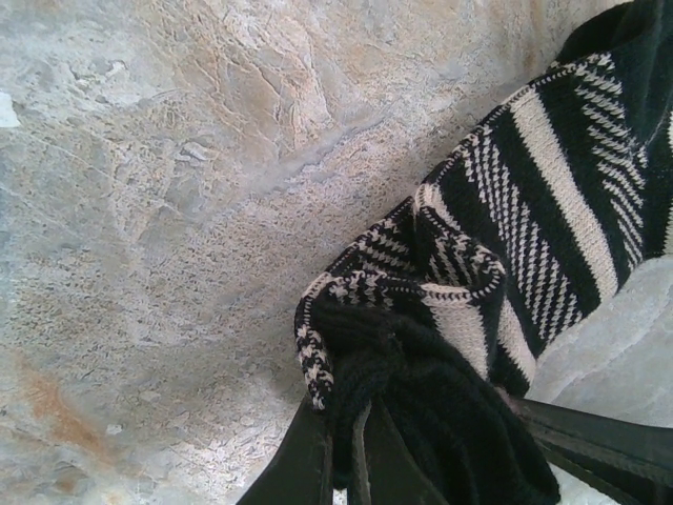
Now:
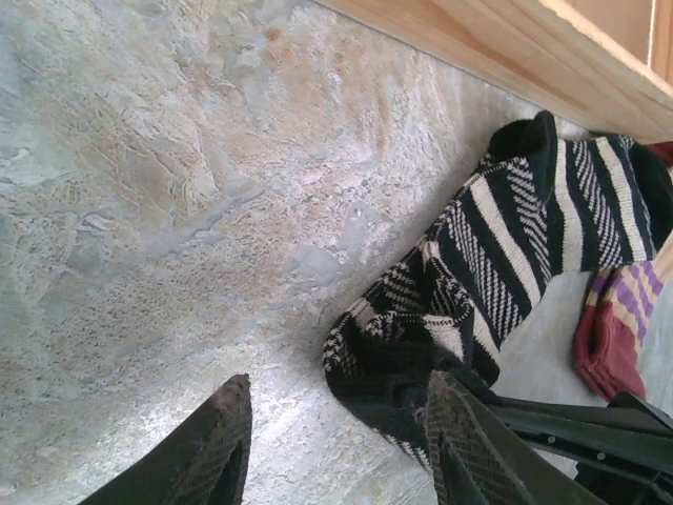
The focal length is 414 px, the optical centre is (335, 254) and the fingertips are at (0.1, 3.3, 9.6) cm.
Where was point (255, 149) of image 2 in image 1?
[375, 66]
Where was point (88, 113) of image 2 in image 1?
[186, 17]
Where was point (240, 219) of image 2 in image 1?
[354, 152]
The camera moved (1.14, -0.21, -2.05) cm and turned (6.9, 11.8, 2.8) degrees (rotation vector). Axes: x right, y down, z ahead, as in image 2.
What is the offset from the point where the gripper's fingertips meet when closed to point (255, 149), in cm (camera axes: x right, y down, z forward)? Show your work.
In image 1: (375, 66)
Lens distortion: small
Corrected for the turn = (375, 66) rotated by (-6.9, -11.8, -2.8) degrees = (282, 123)
Parallax in x = 282 - 255 = 27 px
Pixels from centre = 282 - 335 = -53 px
Depth = (focal length * move right - pixels from centre * move ahead) / parallax = (414 * 1.14 - (-53) * (-2.05)) / 27 = (471.96 - 108.65) / 27 = 363.31 / 27 = 13.5 cm
Right of the camera = (x - centre x) * depth / focal length = (255 - 335) * 13.5 / 414 = -2.6 cm
Down from the camera = (y - centre y) * depth / focal length = (149 - 254) * 13.5 / 414 = -3.4 cm
From the fingertips = (right, down, depth) - fingertips = (-2.6, -3.4, 13.5) - (0.1, 3.3, 9.6) = (-2.7, -6.7, 3.9) cm
Is that point where the fingertips would close? no
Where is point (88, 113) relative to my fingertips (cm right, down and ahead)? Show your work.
In image 1: (186, 17)
Lens distortion: small
Corrected for the turn = (186, 17) rotated by (-6.9, -11.8, -2.8) degrees = (82, 69)
Parallax in y = 69 - 113 = -44 px
Pixels from centre = 69 - 254 = -185 px
Depth = (focal length * move down - pixels from centre * move ahead) / parallax = (414 * (-0.21) - (-185) * (-2.05)) / (-44) = (-86.94 - 379.25) / (-44) = -466.19 / (-44) = 10.6 cm
Right of the camera = (x - centre x) * depth / focal length = (88 - 335) * 10.6 / 414 = -6.3 cm
Down from the camera = (y - centre y) * depth / focal length = (113 - 254) * 10.6 / 414 = -3.6 cm
From the fingertips = (right, down, depth) - fingertips = (-6.3, -3.6, 10.6) - (0.1, 3.3, 9.6) = (-6.4, -6.9, 1.0) cm
Is that point where the fingertips would close? no
